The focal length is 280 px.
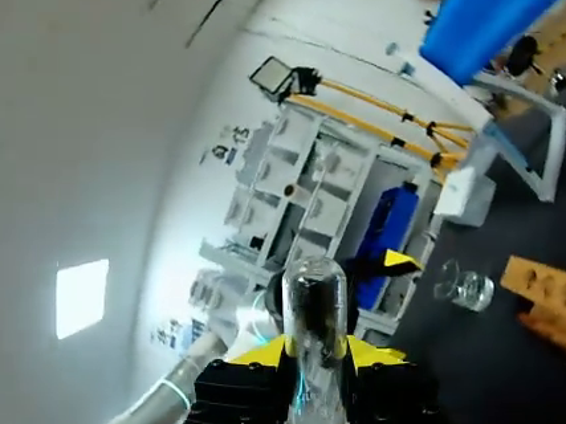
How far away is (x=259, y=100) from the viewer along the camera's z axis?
2449 millimetres

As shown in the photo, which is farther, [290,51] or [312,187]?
[290,51]

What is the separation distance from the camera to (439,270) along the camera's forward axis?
0.564 metres

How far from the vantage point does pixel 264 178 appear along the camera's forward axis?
193.1cm

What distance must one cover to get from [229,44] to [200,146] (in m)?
1.114

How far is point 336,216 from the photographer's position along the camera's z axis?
1757 mm

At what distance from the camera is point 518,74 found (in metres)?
1.052

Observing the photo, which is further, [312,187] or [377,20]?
[377,20]

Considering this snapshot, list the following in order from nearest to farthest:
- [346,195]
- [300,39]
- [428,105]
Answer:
1. [346,195]
2. [428,105]
3. [300,39]

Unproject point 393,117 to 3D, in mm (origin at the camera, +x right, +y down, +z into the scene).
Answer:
(929, -846, 2208)

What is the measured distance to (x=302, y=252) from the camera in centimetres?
187.6

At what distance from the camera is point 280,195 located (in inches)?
75.93

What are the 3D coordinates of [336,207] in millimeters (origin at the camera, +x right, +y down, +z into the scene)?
(335, -31, 1755)

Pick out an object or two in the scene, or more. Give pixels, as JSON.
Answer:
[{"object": "plain pale wall", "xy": [62, 127]}]

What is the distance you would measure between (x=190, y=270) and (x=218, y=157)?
43.50 inches

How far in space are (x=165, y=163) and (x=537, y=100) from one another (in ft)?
8.808

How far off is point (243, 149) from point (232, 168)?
20.1cm

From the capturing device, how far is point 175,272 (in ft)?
8.532
